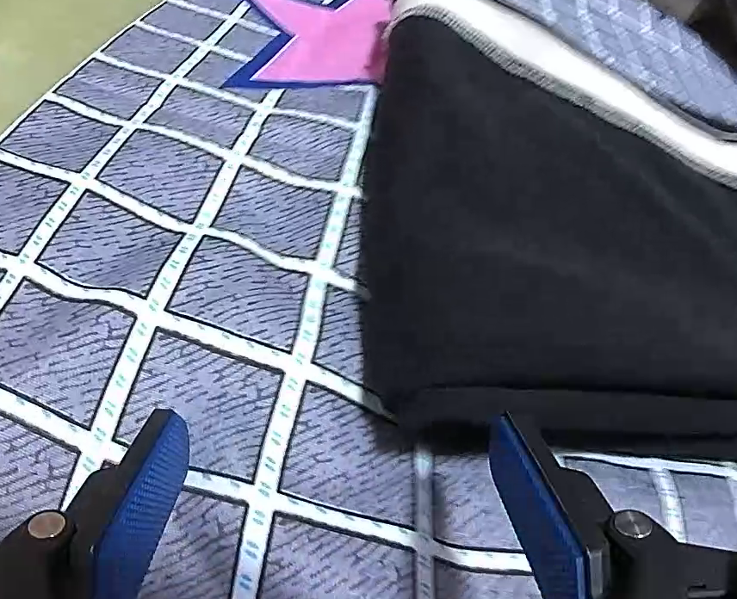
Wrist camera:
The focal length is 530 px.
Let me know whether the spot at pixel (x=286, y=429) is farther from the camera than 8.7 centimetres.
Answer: Yes.
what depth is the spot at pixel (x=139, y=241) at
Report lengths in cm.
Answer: 14.7 centimetres.
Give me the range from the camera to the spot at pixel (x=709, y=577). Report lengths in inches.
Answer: 2.5 inches.
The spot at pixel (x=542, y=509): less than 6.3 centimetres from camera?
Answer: No.
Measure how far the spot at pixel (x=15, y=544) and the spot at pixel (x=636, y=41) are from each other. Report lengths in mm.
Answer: 556 millimetres.
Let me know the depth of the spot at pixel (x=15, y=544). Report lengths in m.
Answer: 0.061 metres.
